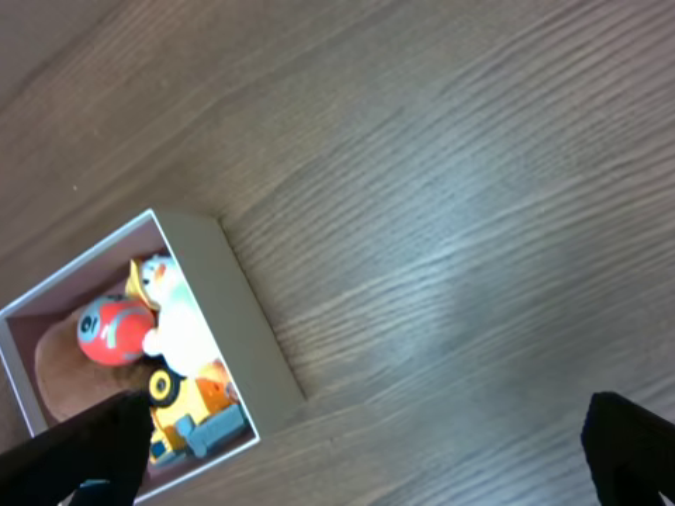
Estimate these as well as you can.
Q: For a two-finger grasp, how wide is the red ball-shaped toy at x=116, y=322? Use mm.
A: Something like 55 mm.
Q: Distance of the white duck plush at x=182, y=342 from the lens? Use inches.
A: It's 14.4 in away.
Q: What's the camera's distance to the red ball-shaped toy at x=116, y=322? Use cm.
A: 36.7 cm.
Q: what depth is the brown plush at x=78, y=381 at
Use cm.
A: The depth is 37.8 cm.
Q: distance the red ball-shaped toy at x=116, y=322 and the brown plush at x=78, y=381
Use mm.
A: Looks like 65 mm.
